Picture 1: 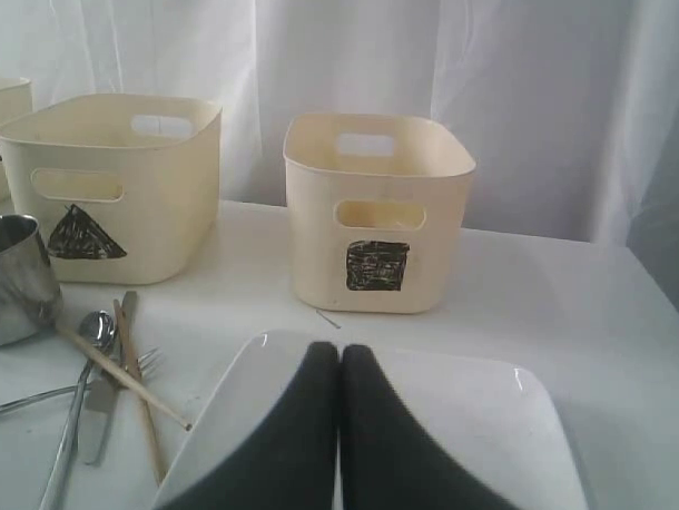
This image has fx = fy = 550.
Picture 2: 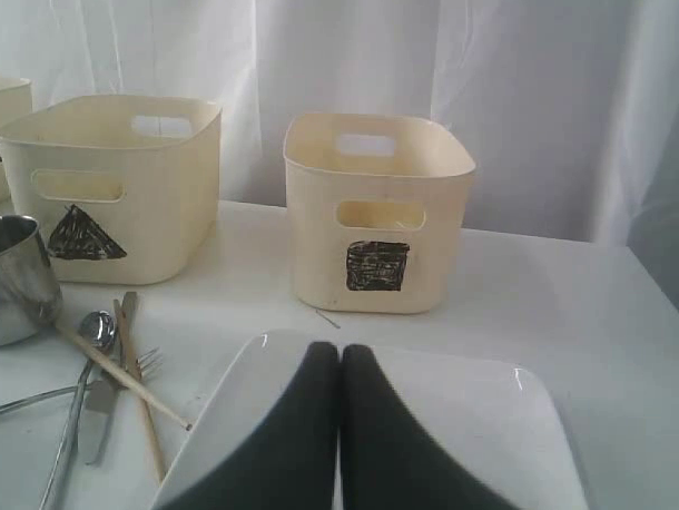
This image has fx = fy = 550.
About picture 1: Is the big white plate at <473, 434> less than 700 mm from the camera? yes
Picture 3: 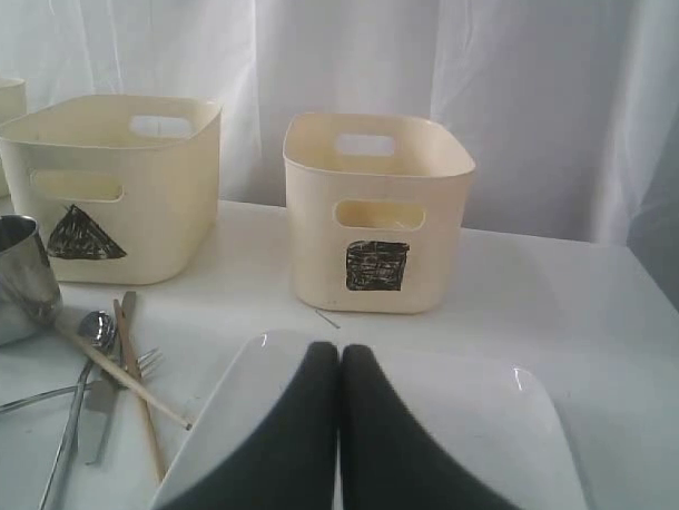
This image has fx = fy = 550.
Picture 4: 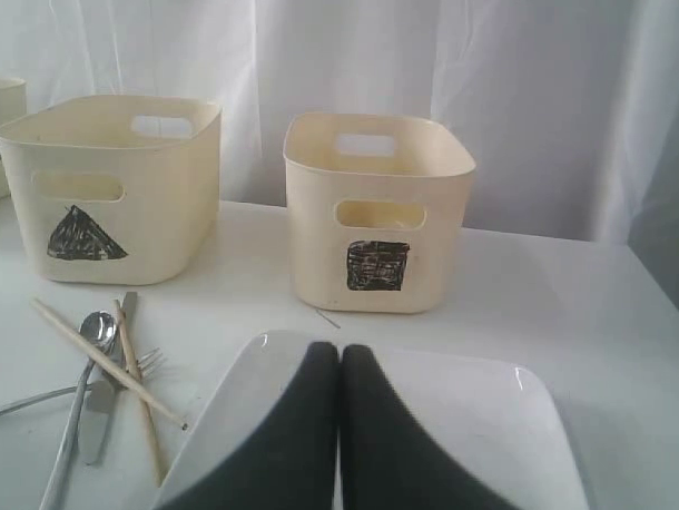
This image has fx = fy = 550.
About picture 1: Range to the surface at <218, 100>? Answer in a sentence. The depth at the surface at <218, 100> is 780 mm.
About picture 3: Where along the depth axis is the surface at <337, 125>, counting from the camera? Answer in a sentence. The photo places the surface at <337, 125> at a depth of 672 mm.
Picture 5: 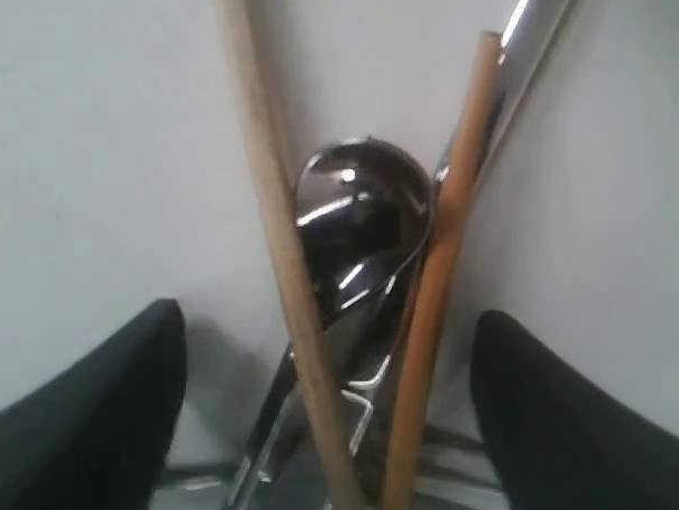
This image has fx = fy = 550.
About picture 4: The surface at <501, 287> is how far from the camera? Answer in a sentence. The camera sees the surface at <501, 287> at a depth of 601 mm.
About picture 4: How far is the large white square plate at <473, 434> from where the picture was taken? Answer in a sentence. The large white square plate at <473, 434> has a depth from the camera of 403 mm.
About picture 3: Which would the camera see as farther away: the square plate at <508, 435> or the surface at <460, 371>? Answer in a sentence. Checking the square plate at <508, 435> against the surface at <460, 371>, the farther from the camera turns out to be the surface at <460, 371>.
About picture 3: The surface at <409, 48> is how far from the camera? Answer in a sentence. The camera is separated from the surface at <409, 48> by 702 mm.
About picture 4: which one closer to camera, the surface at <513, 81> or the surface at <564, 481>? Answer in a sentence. Of the surface at <513, 81> and the surface at <564, 481>, nearest the camera position is the surface at <564, 481>.
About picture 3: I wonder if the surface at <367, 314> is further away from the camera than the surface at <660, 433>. yes
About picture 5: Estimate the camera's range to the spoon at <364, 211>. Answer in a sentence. The spoon at <364, 211> has a depth from the camera of 104 mm.
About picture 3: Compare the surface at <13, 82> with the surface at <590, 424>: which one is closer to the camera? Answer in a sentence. Out of the surface at <13, 82> and the surface at <590, 424>, closest to the camera is the surface at <590, 424>.
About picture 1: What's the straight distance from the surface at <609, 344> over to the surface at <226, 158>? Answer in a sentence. Measured point to point, the surface at <609, 344> and the surface at <226, 158> are 561 mm apart.
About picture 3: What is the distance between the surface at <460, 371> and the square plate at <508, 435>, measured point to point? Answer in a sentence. The square plate at <508, 435> lies at a distance from the surface at <460, 371> of about 72 mm.
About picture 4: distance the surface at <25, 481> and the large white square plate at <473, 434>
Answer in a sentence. Between the surface at <25, 481> and the large white square plate at <473, 434>, the distance is 298 mm.
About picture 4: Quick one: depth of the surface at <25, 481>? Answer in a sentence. The depth at the surface at <25, 481> is 354 mm.
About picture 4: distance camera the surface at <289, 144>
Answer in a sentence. The distance from the camera to the surface at <289, 144> comes out to 556 mm.
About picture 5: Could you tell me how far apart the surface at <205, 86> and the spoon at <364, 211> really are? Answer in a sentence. In the real scene, the surface at <205, 86> and the spoon at <364, 211> are separated by 47 mm, point to point.
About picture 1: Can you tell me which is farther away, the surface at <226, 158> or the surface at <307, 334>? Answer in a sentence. Comparing the surface at <226, 158> with the surface at <307, 334>, the object at greater depth is the surface at <226, 158>.
